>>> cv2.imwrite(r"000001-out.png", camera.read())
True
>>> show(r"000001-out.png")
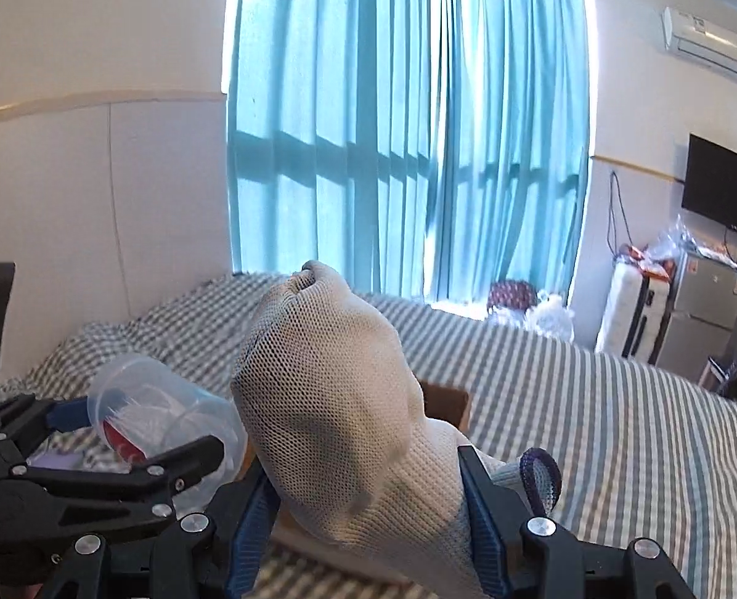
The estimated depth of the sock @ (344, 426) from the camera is 84 millimetres.
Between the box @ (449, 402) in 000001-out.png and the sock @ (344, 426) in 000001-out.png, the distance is 330 millimetres.
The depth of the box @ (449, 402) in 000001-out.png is 390 millimetres.
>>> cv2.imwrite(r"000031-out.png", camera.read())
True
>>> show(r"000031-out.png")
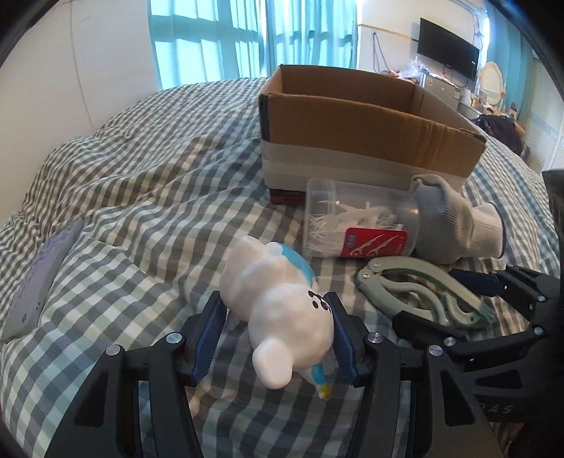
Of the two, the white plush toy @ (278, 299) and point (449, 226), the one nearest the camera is the white plush toy @ (278, 299).
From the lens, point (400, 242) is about 141 millimetres away.
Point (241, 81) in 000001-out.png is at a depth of 938 millimetres.
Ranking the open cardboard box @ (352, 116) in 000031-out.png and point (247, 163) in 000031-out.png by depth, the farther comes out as point (247, 163) in 000031-out.png.
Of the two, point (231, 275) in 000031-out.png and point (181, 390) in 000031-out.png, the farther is point (231, 275) in 000031-out.png.
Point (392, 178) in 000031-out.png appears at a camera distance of 164 millimetres.
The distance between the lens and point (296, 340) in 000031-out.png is 75 millimetres.
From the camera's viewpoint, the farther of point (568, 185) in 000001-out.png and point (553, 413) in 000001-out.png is point (568, 185) in 000001-out.png.
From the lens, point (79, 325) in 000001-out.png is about 623 millimetres away.
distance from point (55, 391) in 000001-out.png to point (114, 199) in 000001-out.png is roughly 408 millimetres
